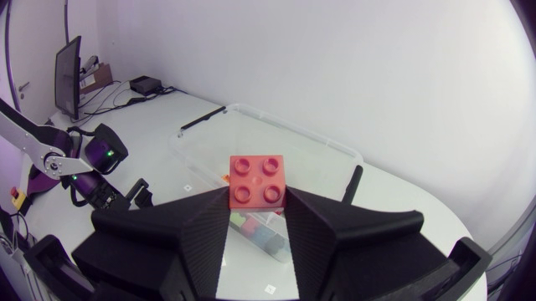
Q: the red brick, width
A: 2.9 centimeters
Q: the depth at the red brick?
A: 9.8 centimeters
